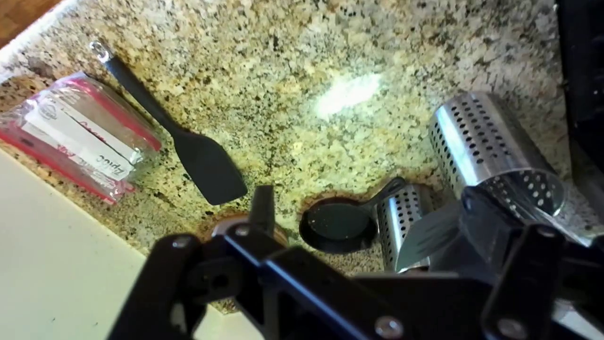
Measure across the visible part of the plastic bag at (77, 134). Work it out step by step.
Real size ≈ 15.8 cm
Opposite edges: (57, 170), (106, 85)
Size in pixels = √((106 − 57)² + (170 − 85)²) = 98 px
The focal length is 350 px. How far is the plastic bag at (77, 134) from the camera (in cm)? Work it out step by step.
Distance = focal length × real size / size in pixels = 350 × 15.8 / 98 = 56.4 cm
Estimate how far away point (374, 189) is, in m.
0.66
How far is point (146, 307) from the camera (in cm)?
8.2
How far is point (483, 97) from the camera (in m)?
0.51
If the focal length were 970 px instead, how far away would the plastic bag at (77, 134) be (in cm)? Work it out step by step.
Distance = focal length × real size / size in pixels = 970 × 15.8 / 98 = 156.4 cm
